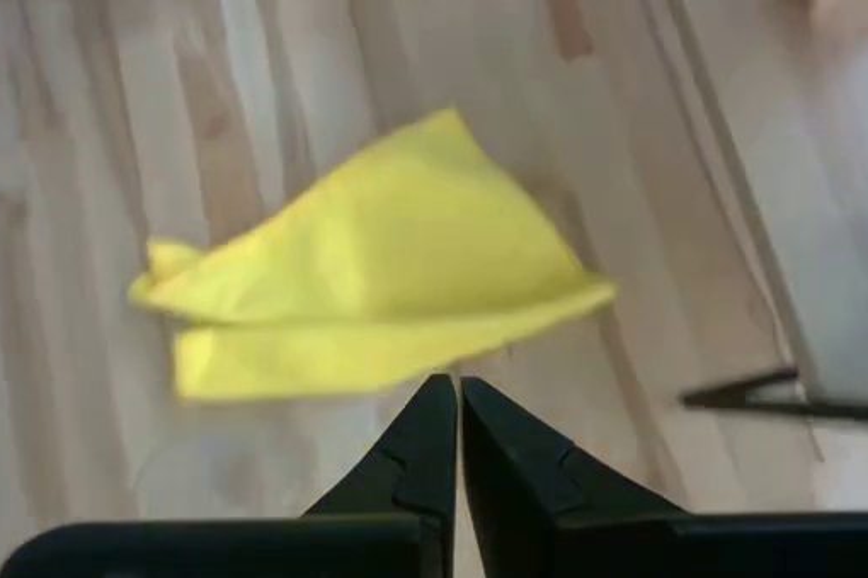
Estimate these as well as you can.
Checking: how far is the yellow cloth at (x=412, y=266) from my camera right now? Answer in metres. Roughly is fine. 0.38 m
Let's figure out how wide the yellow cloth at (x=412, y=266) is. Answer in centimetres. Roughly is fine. 15 cm
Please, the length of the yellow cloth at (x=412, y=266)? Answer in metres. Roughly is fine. 0.26 m
